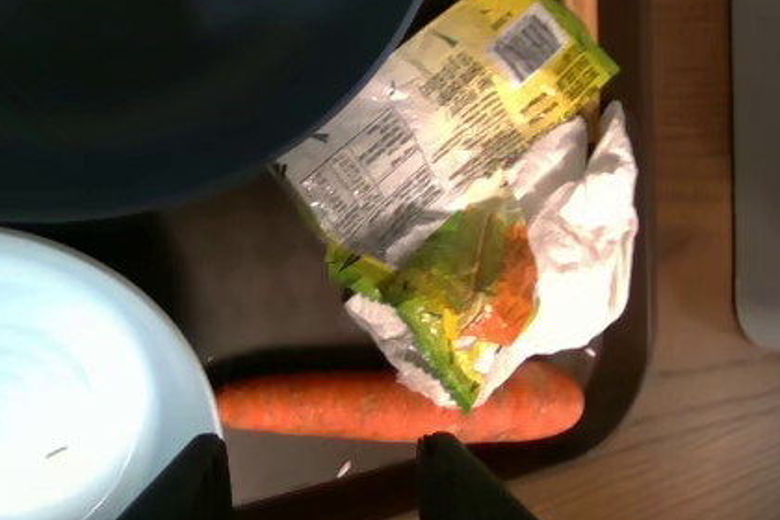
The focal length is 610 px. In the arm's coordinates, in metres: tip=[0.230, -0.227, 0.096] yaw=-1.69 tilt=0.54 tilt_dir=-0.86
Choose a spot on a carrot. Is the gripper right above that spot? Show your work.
Carrot: at (346, 405)
Where the gripper would land: (200, 336)
Offset right in the picture ~ 0.043 m
Offset up in the picture ~ -0.021 m
Picture right, in the arm's axes = (cos(yaw), sin(yaw)) = (cos(-1.69), sin(-1.69)) = (-0.119, -0.993)
Picture up, in the arm's axes = (-sin(yaw), cos(yaw)) = (0.993, -0.119)
Move = offset right * picture right + offset up * picture up = 0.043 * (-0.119, -0.993) + (-0.021) * (0.993, -0.119) = (-0.026, -0.040) m
Goal = tip + move = (0.230, -0.227) + (-0.026, -0.040) = (0.204, -0.267) m
Length of the move = sqrt((-0.026)**2 + (-0.040)**2) = 0.048 m
Lined up (within 0.02 m)? 0.048 >= 0.02, so no
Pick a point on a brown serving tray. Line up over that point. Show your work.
Brown serving tray: at (221, 257)
Where the gripper would land: (200, 336)
Offset right in the picture ~ 0.007 m
Offset up in the picture ~ 0.025 m
Picture right, in the arm's axes = (cos(yaw), sin(yaw)) = (cos(-1.69), sin(-1.69)) = (-0.119, -0.993)
Picture up, in the arm's axes = (-sin(yaw), cos(yaw)) = (0.993, -0.119)
Move = offset right * picture right + offset up * picture up = 0.007 * (-0.119, -0.993) + 0.025 * (0.993, -0.119) = (0.024, -0.010) m
Goal = tip + move = (0.230, -0.227) + (0.024, -0.010) = (0.254, -0.237) m
Length of the move = sqrt(0.024**2 + (-0.010)**2) = 0.026 m
Lined up to begin with (within 0.02 m)? 0.026 >= 0.02, so no
